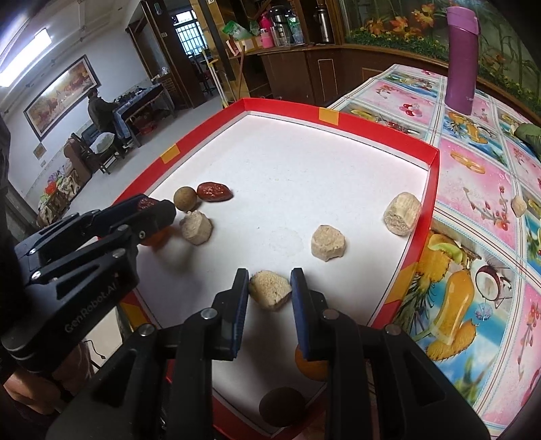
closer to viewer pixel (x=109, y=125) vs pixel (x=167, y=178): pixel (x=167, y=178)
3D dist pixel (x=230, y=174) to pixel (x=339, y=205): 10.9 cm
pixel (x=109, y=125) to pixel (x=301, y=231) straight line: 348.8 cm
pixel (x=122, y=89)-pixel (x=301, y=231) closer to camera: pixel (x=301, y=231)
